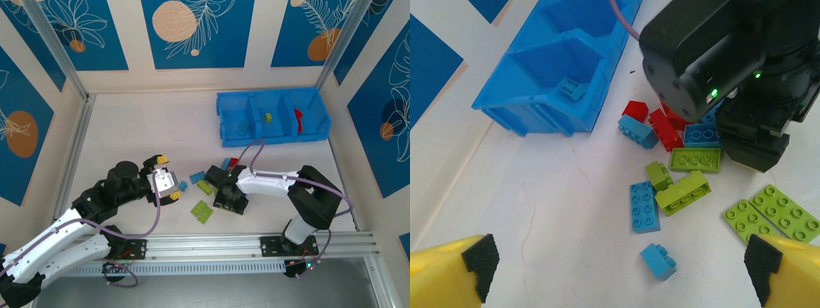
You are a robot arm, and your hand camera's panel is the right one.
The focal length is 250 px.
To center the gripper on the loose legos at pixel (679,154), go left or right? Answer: right
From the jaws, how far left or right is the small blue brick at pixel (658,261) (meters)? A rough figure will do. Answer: 0.05 m to the right
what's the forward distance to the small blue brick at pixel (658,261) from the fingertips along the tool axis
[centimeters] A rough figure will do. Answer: 13 cm
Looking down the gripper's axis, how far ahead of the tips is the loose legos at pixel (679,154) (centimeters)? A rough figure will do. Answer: 25 cm
